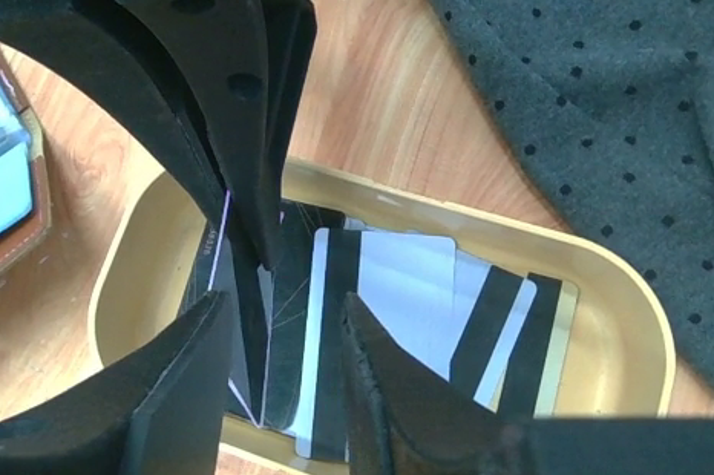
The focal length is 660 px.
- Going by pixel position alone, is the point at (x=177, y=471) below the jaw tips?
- yes
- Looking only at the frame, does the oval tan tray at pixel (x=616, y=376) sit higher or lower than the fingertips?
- lower
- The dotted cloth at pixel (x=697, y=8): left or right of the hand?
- right
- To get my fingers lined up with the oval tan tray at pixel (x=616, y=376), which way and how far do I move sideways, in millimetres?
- right 119 mm
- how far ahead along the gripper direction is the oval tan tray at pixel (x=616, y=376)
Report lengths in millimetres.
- 32 mm
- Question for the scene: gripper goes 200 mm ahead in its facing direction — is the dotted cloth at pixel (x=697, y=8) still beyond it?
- no
